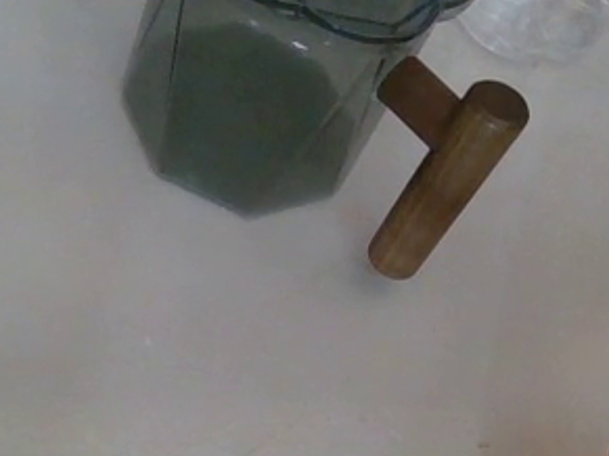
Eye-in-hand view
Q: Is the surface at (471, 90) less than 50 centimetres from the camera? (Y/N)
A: Y
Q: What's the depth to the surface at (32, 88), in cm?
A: about 29.8 centimetres
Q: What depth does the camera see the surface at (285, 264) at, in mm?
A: about 297 millimetres
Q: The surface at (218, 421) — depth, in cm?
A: about 26.0 centimetres
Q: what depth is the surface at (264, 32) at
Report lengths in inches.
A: about 9.0 inches
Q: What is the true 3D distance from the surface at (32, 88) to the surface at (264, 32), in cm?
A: about 11.1 centimetres
